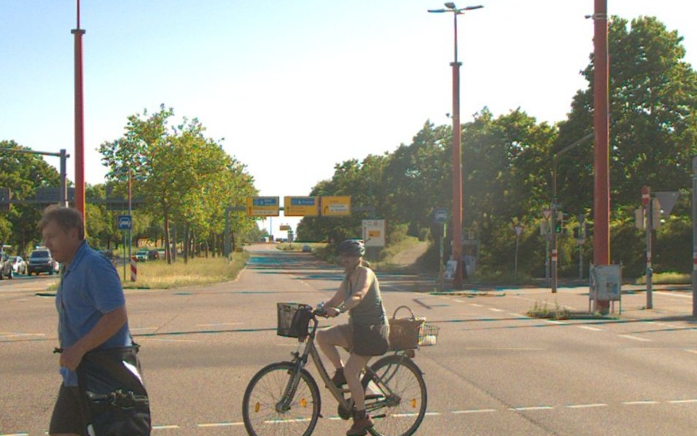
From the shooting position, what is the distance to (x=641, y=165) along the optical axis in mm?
71052

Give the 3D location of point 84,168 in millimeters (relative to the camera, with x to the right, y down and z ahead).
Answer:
(-10778, -1923, 47303)

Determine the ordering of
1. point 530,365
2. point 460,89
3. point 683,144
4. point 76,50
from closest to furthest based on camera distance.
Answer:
point 530,365
point 76,50
point 460,89
point 683,144

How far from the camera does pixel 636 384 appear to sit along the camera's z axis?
14751 mm

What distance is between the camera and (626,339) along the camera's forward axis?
21934 millimetres

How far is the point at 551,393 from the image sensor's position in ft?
44.9

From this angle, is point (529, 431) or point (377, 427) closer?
point (377, 427)

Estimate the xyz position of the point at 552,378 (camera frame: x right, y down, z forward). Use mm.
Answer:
(2608, 1963, 15264)

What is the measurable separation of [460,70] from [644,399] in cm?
4364

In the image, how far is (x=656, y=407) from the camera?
1250 centimetres

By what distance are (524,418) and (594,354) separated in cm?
757

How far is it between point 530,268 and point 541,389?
60.4 m

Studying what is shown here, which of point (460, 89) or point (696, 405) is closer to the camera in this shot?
point (696, 405)

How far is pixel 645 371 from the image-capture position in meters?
16.3

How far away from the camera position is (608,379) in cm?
1520

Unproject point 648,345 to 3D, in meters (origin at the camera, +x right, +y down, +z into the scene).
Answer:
(5.08, 2.08, 20.32)

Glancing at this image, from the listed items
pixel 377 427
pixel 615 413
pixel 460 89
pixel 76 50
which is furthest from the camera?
pixel 460 89

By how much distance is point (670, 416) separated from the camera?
11.9 meters

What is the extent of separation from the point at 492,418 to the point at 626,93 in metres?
57.2

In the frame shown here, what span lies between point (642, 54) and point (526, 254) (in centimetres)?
1602

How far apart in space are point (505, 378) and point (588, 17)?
19.5 m

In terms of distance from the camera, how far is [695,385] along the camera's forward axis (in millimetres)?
14568

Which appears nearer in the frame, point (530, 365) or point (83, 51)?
point (530, 365)
